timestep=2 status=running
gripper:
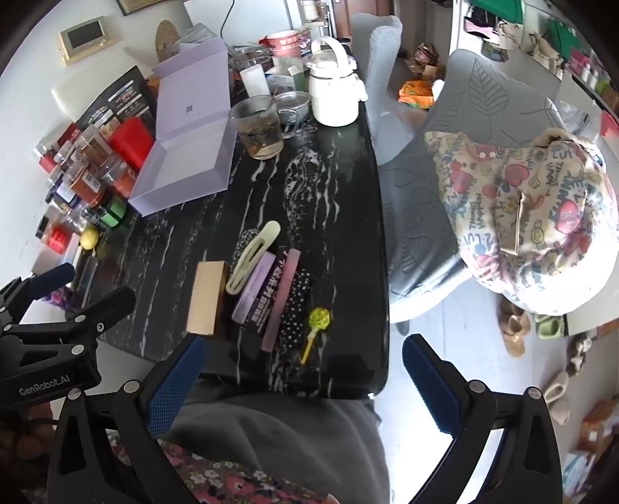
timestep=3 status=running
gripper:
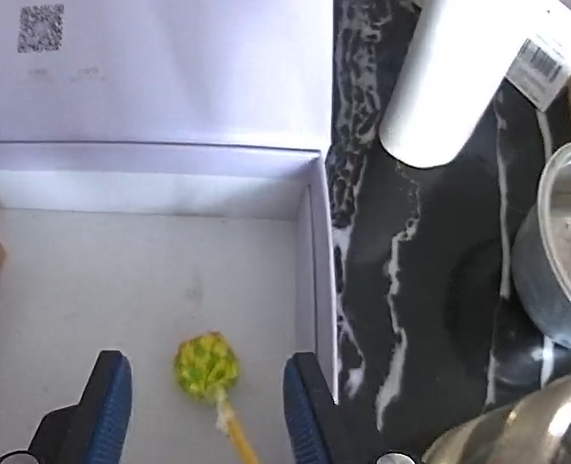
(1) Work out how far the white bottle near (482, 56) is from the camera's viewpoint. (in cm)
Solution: 19.6 cm
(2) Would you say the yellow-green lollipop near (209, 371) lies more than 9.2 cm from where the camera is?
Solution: Yes
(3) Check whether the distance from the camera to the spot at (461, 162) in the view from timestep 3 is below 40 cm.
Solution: Yes
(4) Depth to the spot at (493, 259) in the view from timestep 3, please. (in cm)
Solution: 24.8 cm
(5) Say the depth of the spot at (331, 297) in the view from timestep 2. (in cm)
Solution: 31.9 cm
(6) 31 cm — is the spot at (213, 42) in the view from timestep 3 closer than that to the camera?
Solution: Yes
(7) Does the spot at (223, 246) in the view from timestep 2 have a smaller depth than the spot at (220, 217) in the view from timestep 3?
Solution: No
